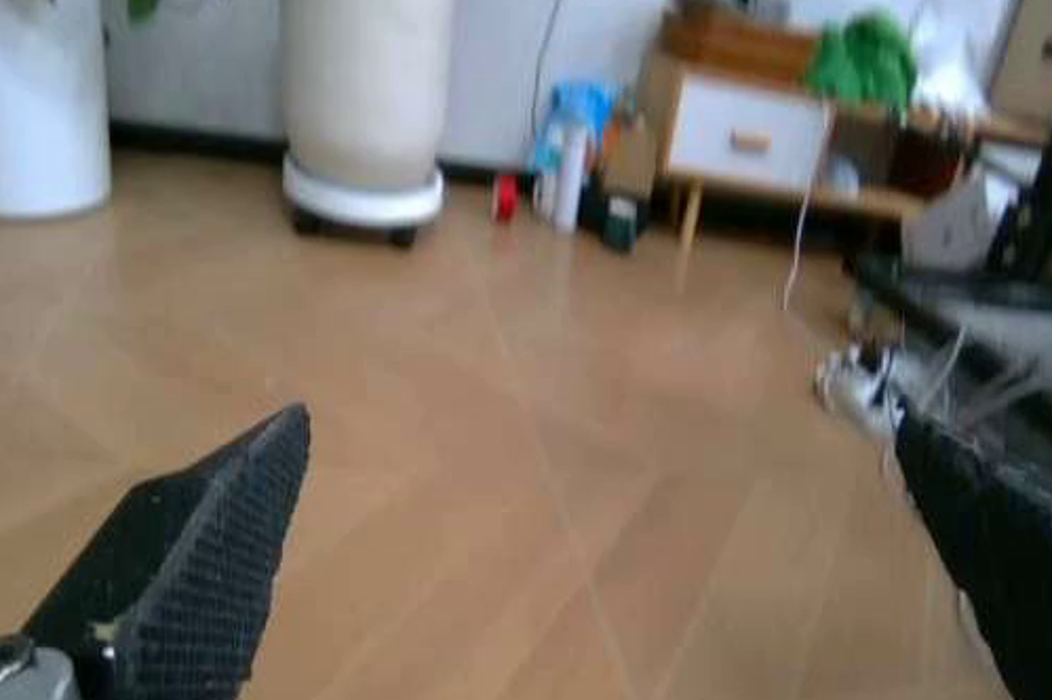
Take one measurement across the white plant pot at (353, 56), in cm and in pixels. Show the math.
Physical size ≈ 38.0 cm
Edge pixels: (283, 56), (450, 56)
Size in pixels = 450 - 283 = 167 px
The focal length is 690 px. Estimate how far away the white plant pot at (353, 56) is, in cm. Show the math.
Depth = focal length × physical size / size in pixels = 690 × 38.0 / 167 = 157.0 cm
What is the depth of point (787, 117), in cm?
199.9
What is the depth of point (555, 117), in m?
2.098
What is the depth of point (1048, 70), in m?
2.365
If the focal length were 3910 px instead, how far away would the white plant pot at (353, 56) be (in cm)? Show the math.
Depth = focal length × physical size / size in pixels = 3910 × 38.0 / 167 = 889.7 cm
